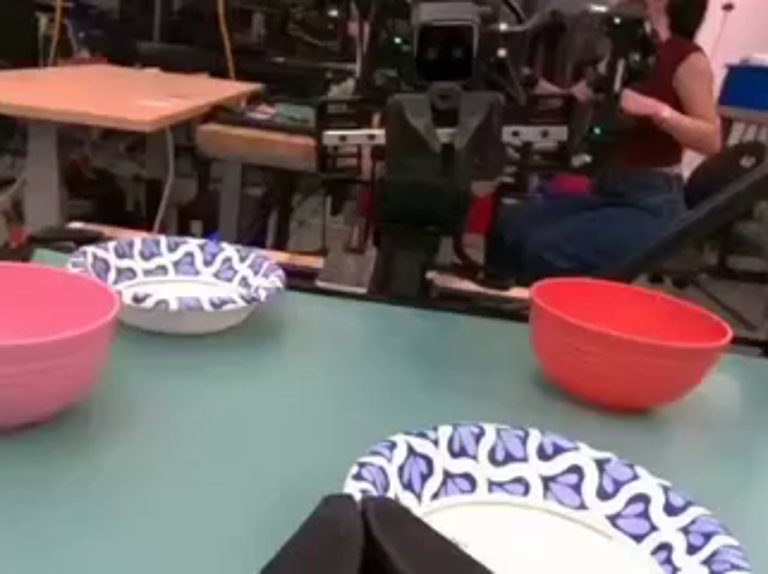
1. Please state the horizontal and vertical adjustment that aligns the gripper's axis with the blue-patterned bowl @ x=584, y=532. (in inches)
right: 5.8 inches, then down: 5.9 inches
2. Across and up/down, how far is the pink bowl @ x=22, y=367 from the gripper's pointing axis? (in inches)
left: 5.9 inches, then down: 2.6 inches
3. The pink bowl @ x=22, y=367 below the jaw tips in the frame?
no
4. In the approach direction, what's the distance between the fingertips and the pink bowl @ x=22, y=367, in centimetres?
~29.2 centimetres
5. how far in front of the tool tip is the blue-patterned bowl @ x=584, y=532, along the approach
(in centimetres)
~26.5 centimetres
